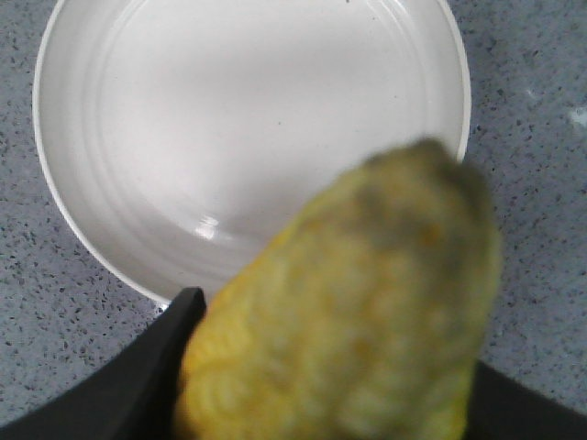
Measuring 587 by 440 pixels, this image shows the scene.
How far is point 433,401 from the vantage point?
0.067m

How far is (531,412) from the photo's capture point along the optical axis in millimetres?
66

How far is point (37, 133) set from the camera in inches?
8.02

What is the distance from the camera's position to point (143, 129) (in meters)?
0.222

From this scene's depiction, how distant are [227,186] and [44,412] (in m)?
0.160

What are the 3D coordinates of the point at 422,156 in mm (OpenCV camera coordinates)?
(20, -6, 67)

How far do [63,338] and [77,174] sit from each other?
0.276ft

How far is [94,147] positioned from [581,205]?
0.781 feet

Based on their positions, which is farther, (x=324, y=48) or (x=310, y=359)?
(x=324, y=48)

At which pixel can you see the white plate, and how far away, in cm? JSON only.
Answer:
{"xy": [248, 129], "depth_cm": 22.2}

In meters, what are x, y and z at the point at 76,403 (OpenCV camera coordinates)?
(-0.031, 0.031, 0.069)

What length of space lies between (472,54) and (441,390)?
19.6 cm

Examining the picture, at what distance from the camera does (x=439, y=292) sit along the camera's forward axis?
0.198 feet

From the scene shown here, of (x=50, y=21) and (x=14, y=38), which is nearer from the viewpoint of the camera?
(x=50, y=21)

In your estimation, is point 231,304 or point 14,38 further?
point 14,38

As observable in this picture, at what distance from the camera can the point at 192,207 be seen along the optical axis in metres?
0.223

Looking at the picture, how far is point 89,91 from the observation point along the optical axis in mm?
218

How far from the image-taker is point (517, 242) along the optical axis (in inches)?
8.85

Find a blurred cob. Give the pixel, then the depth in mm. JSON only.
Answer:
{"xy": [357, 312], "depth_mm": 74}
